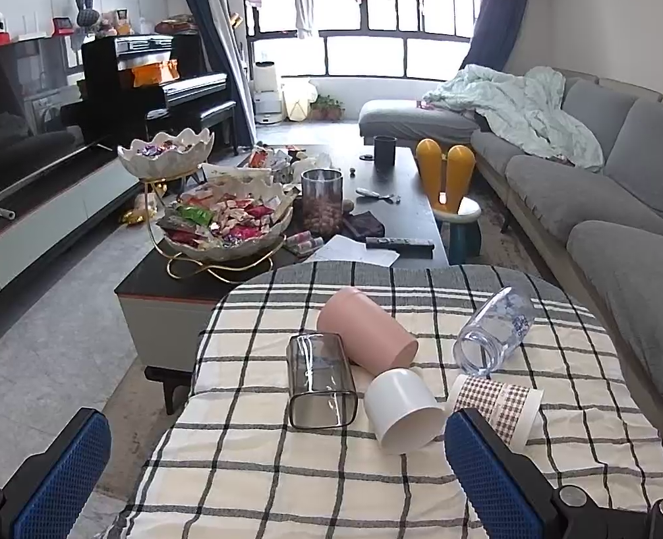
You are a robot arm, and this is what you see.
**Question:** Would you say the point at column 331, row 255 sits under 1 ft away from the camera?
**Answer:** no

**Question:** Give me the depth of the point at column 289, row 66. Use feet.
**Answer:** 14.2 ft

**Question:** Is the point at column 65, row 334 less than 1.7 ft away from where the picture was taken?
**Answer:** no

